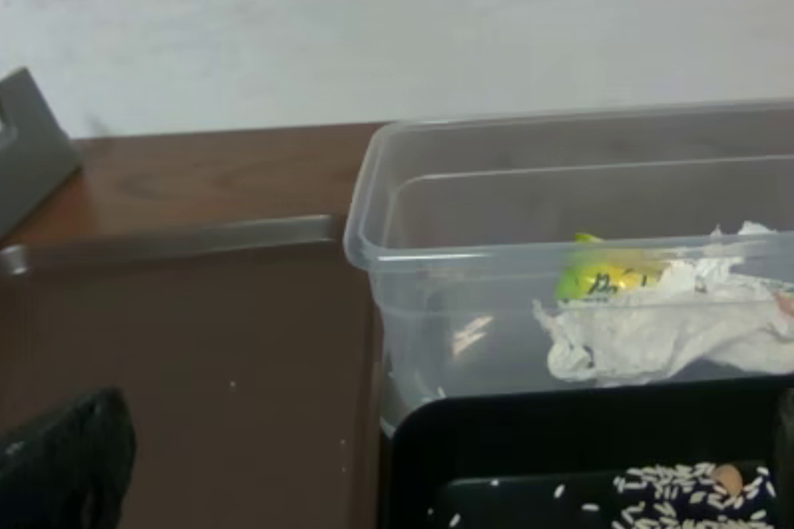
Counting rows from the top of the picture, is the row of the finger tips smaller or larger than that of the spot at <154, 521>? smaller
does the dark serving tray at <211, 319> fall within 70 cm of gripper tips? yes
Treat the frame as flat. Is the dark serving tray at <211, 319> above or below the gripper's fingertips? above
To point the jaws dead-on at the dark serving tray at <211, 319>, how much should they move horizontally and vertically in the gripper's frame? left: 13.8 cm and down: 14.7 cm
